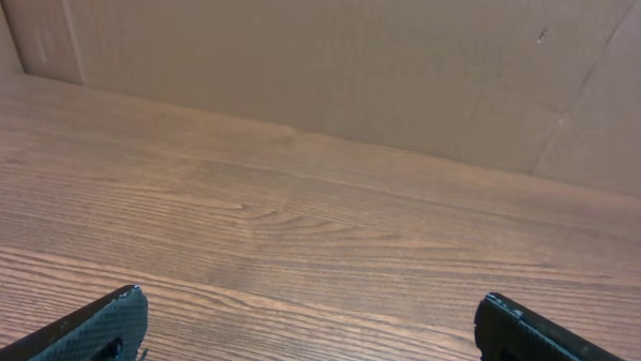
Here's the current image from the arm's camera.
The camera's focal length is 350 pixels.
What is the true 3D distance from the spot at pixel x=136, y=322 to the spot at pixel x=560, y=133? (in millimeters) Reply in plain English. Measured point to point, the spot at pixel x=136, y=322 and the spot at pixel x=560, y=133 are 682 mm apart.
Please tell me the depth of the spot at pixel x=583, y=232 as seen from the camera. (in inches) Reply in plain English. Looking through the camera, the spot at pixel x=583, y=232 is about 19.2 in away.
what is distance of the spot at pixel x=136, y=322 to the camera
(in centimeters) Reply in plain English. The spot at pixel x=136, y=322 lies at roughly 9.0 cm from the camera.
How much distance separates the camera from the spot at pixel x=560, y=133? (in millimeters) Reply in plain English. The camera is separated from the spot at pixel x=560, y=133 by 588 mm.
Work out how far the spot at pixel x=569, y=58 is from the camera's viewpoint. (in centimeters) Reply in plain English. The spot at pixel x=569, y=58 has a depth from the camera of 52.5 cm.
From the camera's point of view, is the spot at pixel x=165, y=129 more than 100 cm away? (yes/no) no
